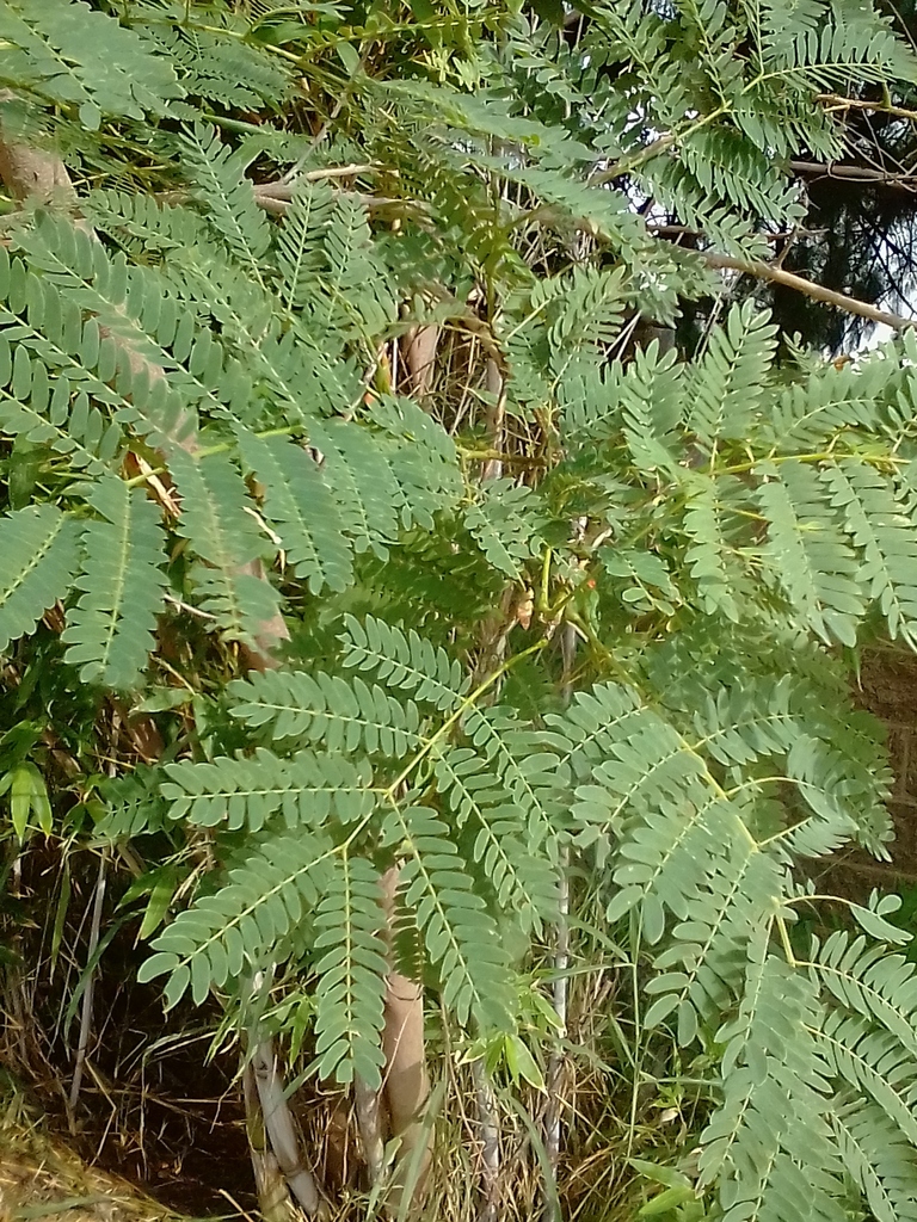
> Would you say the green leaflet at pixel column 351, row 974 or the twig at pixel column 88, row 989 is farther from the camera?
twig
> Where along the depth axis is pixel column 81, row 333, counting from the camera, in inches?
25.5
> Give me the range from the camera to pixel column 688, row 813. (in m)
0.675
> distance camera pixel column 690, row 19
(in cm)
81.8
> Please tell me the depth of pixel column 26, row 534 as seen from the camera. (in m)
0.613
